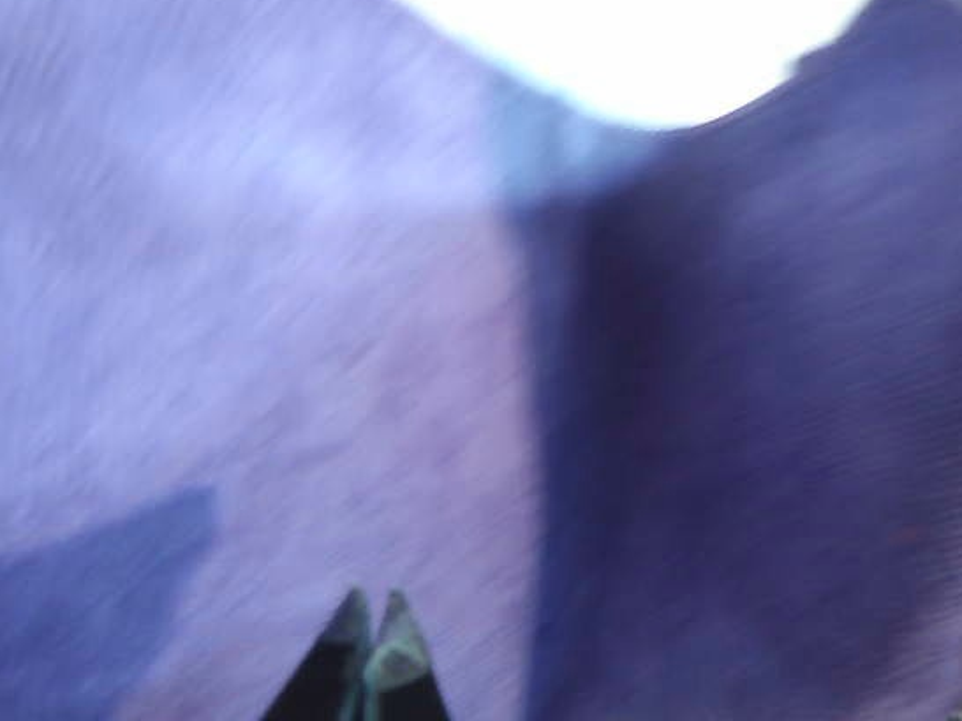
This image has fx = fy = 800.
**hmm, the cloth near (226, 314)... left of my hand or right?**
Left

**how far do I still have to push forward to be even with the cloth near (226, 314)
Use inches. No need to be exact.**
About 2in

